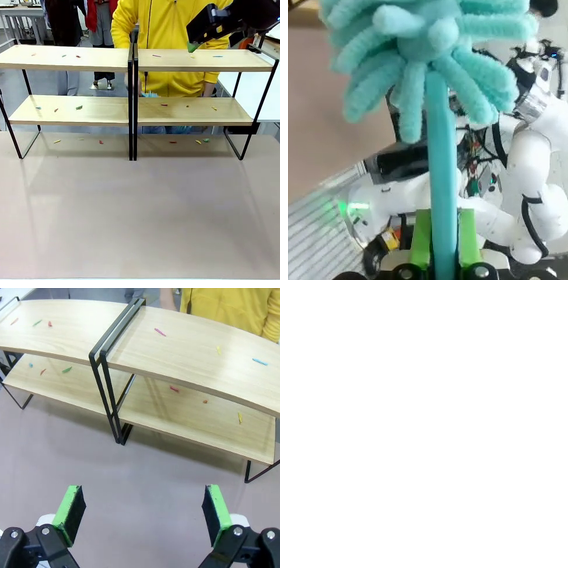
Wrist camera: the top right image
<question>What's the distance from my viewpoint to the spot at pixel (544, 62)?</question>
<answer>about 0.687 m</answer>
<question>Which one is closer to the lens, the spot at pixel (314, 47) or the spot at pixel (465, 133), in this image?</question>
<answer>the spot at pixel (314, 47)</answer>
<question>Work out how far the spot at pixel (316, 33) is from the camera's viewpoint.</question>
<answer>about 0.942 m</answer>
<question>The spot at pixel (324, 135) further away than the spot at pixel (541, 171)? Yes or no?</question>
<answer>yes</answer>
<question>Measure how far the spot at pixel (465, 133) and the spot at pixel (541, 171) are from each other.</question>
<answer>about 1.567 m</answer>
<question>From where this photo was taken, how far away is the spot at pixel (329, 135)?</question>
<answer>about 0.938 m</answer>
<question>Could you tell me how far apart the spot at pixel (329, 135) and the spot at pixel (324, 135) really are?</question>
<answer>about 0.023 m</answer>
